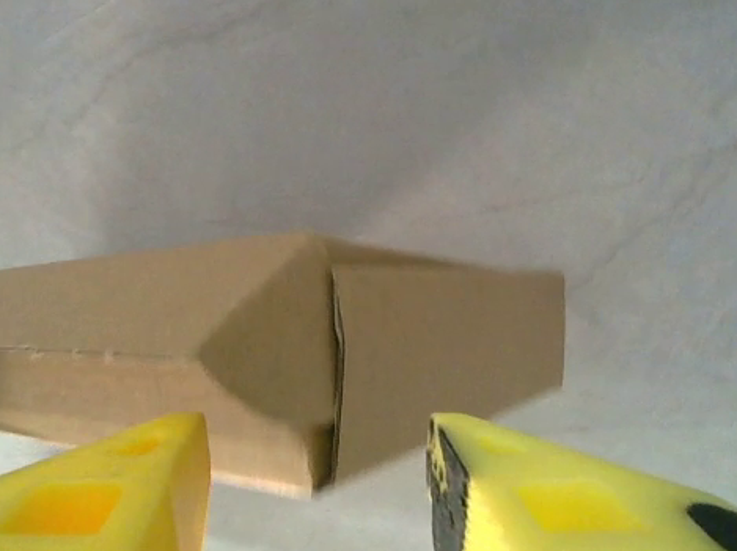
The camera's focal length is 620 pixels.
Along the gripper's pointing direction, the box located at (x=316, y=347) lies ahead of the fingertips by 1.2 inches.
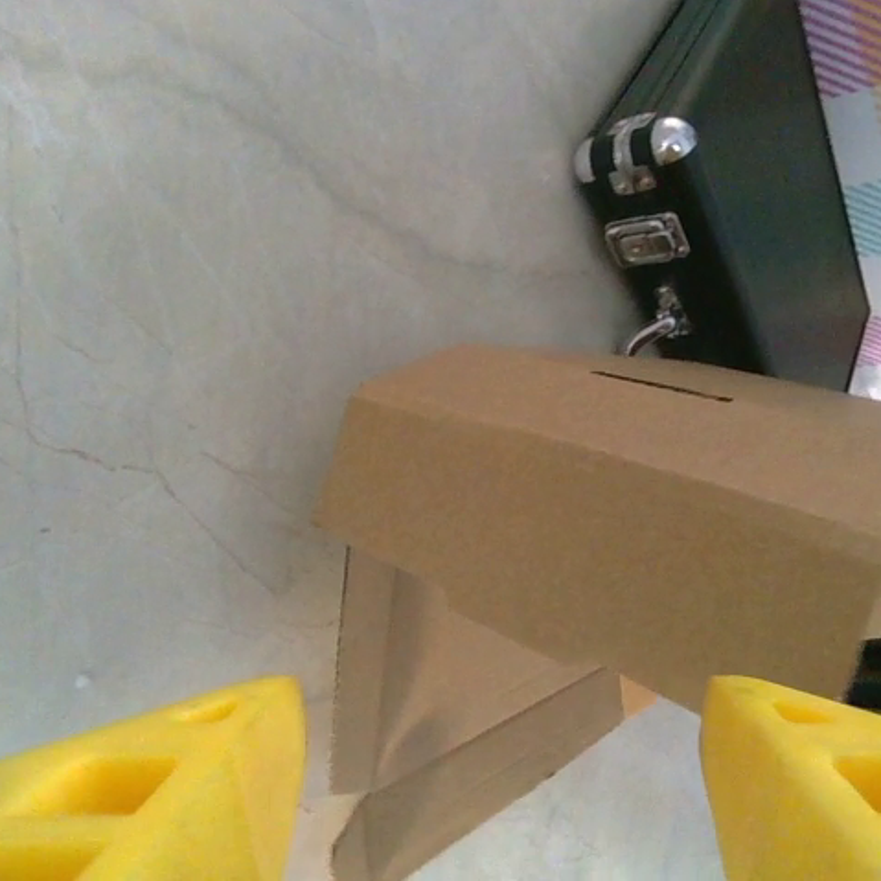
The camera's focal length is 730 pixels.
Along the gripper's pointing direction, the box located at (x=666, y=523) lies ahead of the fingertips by 2.4 inches.
